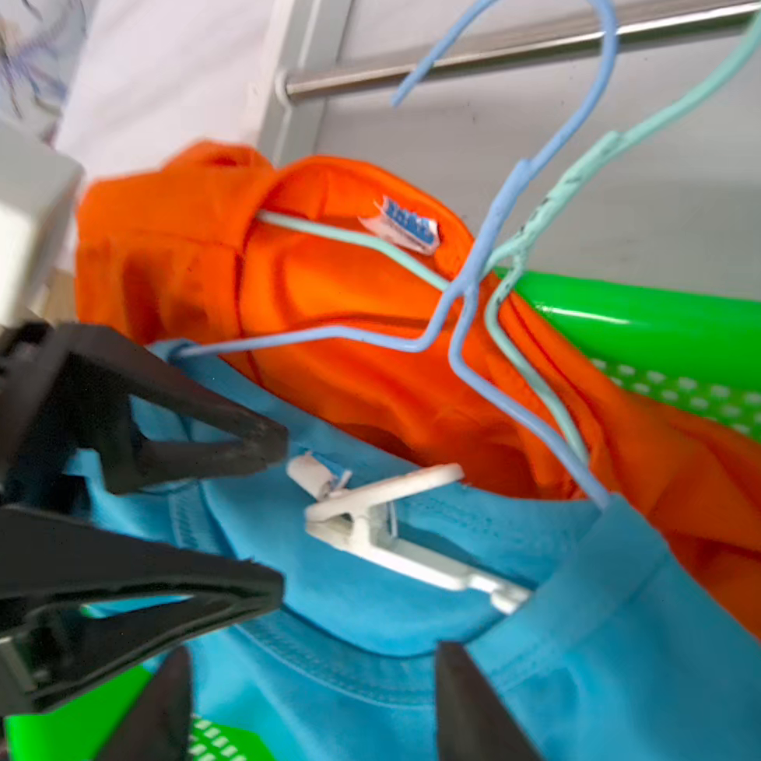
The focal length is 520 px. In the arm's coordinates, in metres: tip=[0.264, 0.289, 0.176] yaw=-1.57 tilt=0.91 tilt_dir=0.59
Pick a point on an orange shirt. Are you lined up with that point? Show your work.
Orange shirt: at (182, 267)
Where the gripper would land, going straight down: (455, 622)
Offset right in the picture ≈ -0.096 m
Offset up in the picture ≈ 0.118 m
Picture right, in the arm's axes = (cos(yaw), sin(yaw)) = (cos(-1.57), sin(-1.57)) = (0.001, -1.000)
Picture up, in the arm's axes = (-sin(yaw), cos(yaw)) = (1.000, 0.001)
Move = offset right * picture right + offset up * picture up = -0.096 * (0.001, -1.000) + 0.118 * (1.000, 0.001) = (0.118, 0.096) m
Goal = tip + move = (0.264, 0.289) + (0.118, 0.096) = (0.382, 0.385) m
Distance to move = sqrt(0.118^2 + 0.096^2) = 0.152 m
Lined up (within 0.02 m)? 0.152 >= 0.02, so no
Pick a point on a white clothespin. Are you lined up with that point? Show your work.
White clothespin: at (353, 517)
Where the gripper would land, going straight down: (455, 622)
Offset right in the picture ≈ -0.029 m
Offset up in the picture ≈ 0.027 m
Picture right, in the arm's axes = (cos(yaw), sin(yaw)) = (cos(-1.57), sin(-1.57)) = (0.001, -1.000)
Picture up, in the arm's axes = (-sin(yaw), cos(yaw)) = (1.000, 0.001)
Move = offset right * picture right + offset up * picture up = -0.029 * (0.001, -1.000) + 0.027 * (1.000, 0.001) = (0.027, 0.029) m
Goal = tip + move = (0.264, 0.289) + (0.027, 0.029) = (0.291, 0.318) m
Distance to move = sqrt(0.027^2 + 0.029^2) = 0.040 m
Lined up (within 0.02 m)? 0.040 >= 0.02, so no
